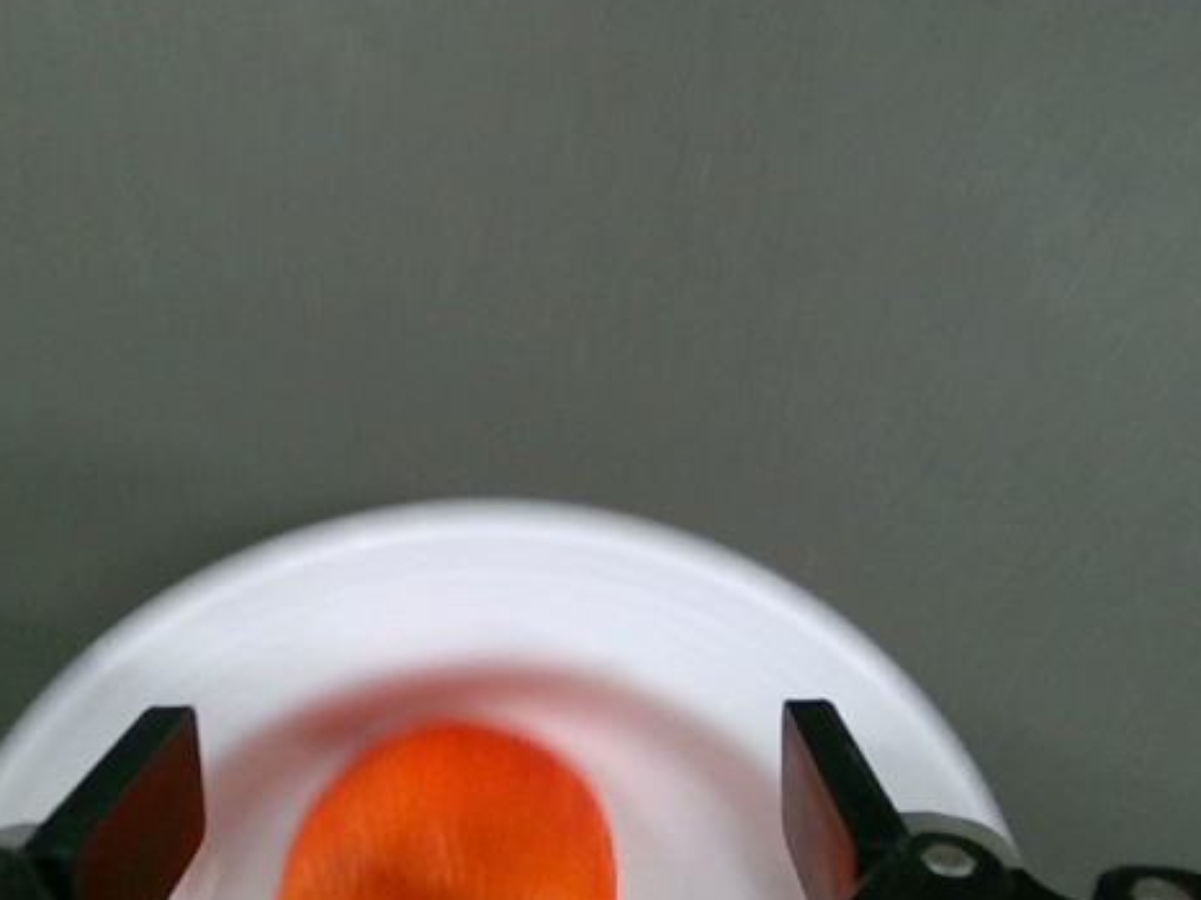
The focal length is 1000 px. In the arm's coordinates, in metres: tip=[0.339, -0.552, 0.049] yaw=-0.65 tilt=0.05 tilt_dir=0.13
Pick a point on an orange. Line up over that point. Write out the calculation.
Orange: at (451, 867)
Spot straight below the gripper: (500, 702)
Offset right in the picture ≈ -0.007 m
Offset up in the picture ≈ -0.015 m
Picture right, in the arm's axes = (cos(yaw), sin(yaw)) = (cos(-0.65), sin(-0.65)) = (0.796, -0.605)
Picture up, in the arm's axes = (-sin(yaw), cos(yaw)) = (0.605, 0.796)
Move = offset right * picture right + offset up * picture up = -0.007 * (0.796, -0.605) + (-0.015) * (0.605, 0.796) = (-0.015, -0.008) m
New position = tip + move = (0.339, -0.552) + (-0.015, -0.008) = (0.324, -0.560) m
Distance to move = sqrt((-0.015)^2 + (-0.008)^2) = 0.017 m
Lined up already (within 0.02 m)? 0.017 < 0.02, so yes
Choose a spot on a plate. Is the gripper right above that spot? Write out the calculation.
Plate: at (592, 631)
Spot straight below the gripper: (500, 702)
Offset right in the picture ≈ 0.019 m
Offset up in the picture ≈ 0.015 m
Picture right, in the arm's axes = (cos(yaw), sin(yaw)) = (cos(-0.65), sin(-0.65)) = (0.796, -0.605)
Picture up, in the arm's axes = (-sin(yaw), cos(yaw)) = (0.605, 0.796)
Move = offset right * picture right + offset up * picture up = 0.019 * (0.796, -0.605) + 0.015 * (0.605, 0.796) = (0.024, 0.000) m
New position = tip + move = (0.339, -0.552) + (0.024, 0.000) = (0.363, -0.552) m
Distance to move = sqrt(0.024^2 + 0.000^2) = 0.024 m
Lined up (within 0.02 m)? 0.024 >= 0.02, so no
